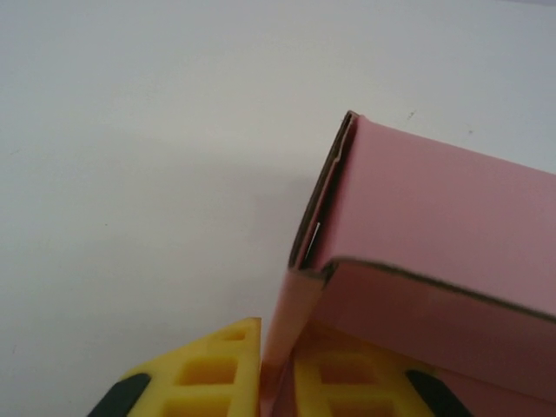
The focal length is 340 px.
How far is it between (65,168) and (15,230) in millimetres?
42

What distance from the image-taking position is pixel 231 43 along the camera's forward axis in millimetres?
276

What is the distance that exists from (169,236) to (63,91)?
0.142 metres

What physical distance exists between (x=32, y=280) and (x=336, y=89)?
0.706 feet

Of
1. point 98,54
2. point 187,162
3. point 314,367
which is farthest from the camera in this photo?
point 98,54

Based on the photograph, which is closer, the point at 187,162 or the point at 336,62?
the point at 187,162

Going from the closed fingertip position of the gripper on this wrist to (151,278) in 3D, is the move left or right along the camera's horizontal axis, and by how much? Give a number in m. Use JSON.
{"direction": "left", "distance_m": 0.057}

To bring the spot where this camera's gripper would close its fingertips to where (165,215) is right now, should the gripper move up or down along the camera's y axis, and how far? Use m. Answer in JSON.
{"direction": "up", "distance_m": 0.031}

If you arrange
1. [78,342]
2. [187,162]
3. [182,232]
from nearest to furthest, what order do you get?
[78,342] < [182,232] < [187,162]

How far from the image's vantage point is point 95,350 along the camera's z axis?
0.131 m

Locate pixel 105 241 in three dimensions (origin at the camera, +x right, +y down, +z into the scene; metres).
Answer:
(-0.080, 0.015, 0.160)

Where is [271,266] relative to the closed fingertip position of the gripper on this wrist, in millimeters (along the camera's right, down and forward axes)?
(-4, -8, 65)

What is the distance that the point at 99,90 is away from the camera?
228 mm

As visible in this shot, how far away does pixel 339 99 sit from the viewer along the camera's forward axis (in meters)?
0.238

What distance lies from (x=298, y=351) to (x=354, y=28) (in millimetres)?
310

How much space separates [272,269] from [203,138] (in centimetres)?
9.6

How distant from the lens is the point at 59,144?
19.5 centimetres

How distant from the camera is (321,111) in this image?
22.9 centimetres

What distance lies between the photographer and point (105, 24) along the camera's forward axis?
28.0 centimetres

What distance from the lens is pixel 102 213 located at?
16.9cm

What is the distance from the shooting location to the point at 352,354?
0.070m

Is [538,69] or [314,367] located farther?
[538,69]

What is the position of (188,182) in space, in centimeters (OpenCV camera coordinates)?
(-4.7, -1.4, 18.5)

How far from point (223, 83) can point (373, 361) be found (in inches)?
8.55

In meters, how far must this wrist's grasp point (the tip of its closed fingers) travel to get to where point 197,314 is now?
0.061

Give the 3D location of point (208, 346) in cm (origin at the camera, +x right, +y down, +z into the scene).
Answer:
(-1.5, 3.0, 7.4)

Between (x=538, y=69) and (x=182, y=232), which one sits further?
(x=538, y=69)
